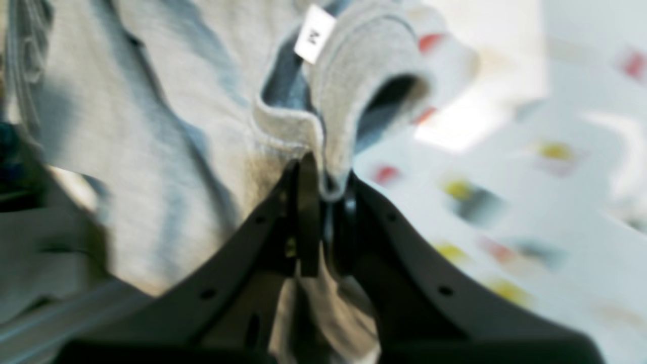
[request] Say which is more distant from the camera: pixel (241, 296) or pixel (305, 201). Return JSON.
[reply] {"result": "pixel (305, 201)"}
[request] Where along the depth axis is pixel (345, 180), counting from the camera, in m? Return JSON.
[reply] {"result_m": 0.097}
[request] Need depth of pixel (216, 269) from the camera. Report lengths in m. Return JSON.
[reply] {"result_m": 0.064}
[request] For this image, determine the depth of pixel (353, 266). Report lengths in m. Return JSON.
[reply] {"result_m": 0.091}
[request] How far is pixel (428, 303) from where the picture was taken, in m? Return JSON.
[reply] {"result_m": 0.054}
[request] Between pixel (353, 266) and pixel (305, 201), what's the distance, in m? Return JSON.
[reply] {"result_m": 0.027}
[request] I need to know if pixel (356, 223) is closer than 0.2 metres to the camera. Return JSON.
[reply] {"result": true}
